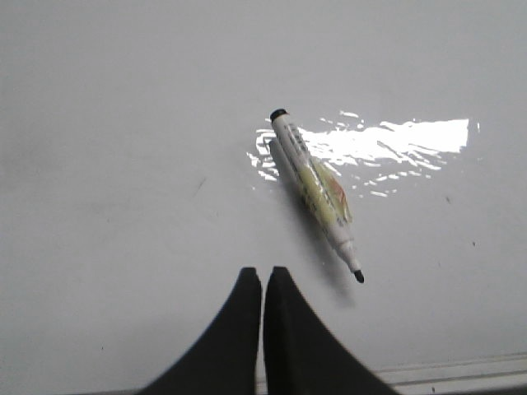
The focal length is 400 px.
What about the marker at [316, 192], within 20 cm of the jaw tips? True or false?
Answer:
true
